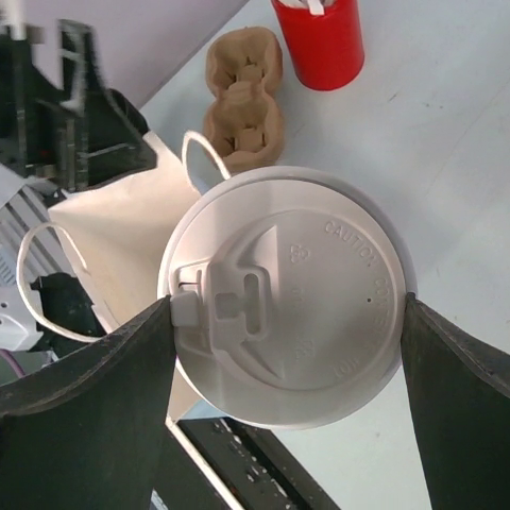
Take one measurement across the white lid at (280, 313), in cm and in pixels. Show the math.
Physical span ≈ 8.3 cm
Edges: (264, 426), (301, 168)
Span in the image = √((301 − 264)² + (426 − 168)²) = 261 px
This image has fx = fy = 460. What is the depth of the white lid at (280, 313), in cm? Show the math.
Distance from the camera = focal length × physical span / span in the image = 460 × 8.3 / 261 = 14.6 cm
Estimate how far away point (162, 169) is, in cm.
39.3
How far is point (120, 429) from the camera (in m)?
0.093
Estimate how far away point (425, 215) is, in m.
0.583
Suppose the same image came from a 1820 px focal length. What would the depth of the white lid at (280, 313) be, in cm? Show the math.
Distance from the camera = focal length × physical span / span in the image = 1820 × 8.3 / 261 = 57.9 cm
